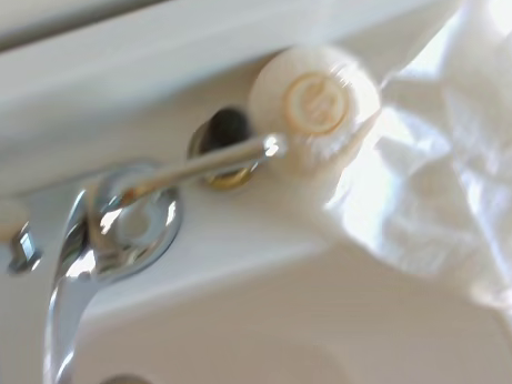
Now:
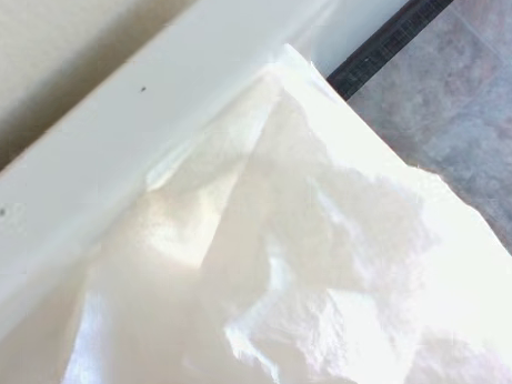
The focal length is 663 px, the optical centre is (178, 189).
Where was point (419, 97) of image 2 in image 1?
out of view
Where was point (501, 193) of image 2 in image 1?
out of view
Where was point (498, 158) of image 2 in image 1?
out of view
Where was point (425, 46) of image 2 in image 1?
out of view
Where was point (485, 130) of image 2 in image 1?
out of view
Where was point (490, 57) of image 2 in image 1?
out of view
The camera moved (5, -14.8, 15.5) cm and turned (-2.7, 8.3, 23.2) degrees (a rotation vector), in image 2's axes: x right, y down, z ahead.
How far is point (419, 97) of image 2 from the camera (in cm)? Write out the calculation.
In image 1: out of view, so can't triangulate
Depth ≈ 107.4 cm
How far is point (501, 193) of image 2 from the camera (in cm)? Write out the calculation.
In image 1: out of view, so can't triangulate
Depth ≈ 105.0 cm
